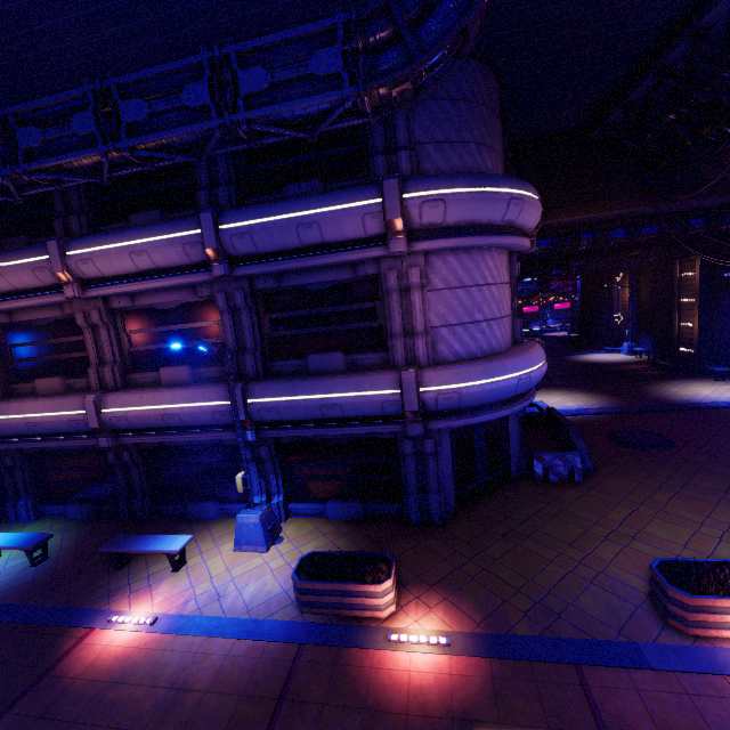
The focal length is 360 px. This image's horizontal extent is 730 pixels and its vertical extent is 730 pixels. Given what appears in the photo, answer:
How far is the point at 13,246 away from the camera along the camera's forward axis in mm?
11852

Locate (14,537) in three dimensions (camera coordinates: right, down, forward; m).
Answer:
(-10.69, 5.27, 11.12)

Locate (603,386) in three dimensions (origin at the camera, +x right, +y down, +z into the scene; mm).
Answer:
(14915, 1317, 22781)

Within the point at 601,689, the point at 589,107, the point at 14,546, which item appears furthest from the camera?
the point at 589,107

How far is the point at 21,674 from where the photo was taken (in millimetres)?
7297

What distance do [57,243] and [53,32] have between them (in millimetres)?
5032

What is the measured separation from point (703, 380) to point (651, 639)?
21.6 metres

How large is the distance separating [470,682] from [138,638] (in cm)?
688

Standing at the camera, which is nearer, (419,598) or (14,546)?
(419,598)

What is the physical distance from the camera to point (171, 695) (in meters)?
6.55

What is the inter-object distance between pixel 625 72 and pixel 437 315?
9.89 m

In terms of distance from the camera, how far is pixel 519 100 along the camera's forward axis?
483 inches

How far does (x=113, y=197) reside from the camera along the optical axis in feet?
36.9

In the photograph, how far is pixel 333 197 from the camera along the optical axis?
8.95 m

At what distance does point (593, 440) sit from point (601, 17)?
44.7 feet

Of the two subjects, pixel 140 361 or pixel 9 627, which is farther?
pixel 140 361

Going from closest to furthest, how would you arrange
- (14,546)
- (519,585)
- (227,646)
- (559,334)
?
(227,646), (519,585), (14,546), (559,334)

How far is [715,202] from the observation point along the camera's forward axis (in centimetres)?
1620

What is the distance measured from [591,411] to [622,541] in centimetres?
1069

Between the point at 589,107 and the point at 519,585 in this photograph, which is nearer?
the point at 519,585

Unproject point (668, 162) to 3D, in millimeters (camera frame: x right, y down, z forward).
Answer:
(11523, -7675, 13836)

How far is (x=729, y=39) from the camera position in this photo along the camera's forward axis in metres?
8.84

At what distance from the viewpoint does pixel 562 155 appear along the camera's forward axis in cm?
1558
